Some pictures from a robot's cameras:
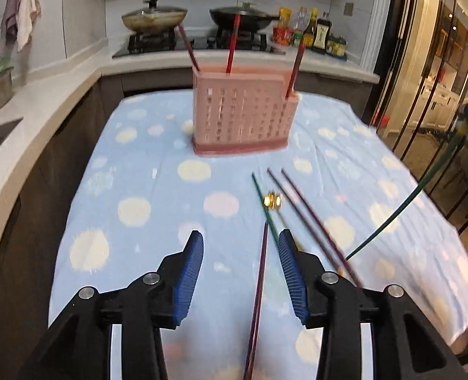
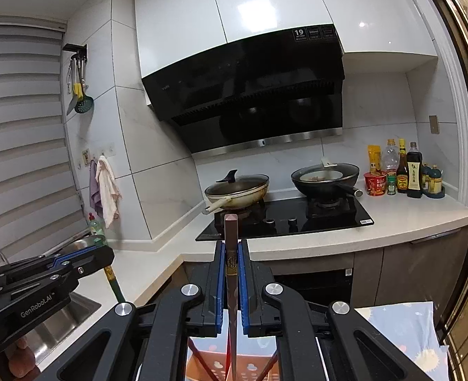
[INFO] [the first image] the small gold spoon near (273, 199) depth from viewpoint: 32.0 cm.
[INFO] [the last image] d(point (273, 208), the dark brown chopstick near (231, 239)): 102.7 cm.
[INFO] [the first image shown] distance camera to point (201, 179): 34.7 cm.
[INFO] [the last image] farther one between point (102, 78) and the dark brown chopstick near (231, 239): Point (102, 78).
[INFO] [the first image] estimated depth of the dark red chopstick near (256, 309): 21.7 cm.
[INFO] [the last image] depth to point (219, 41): 75.1 cm.
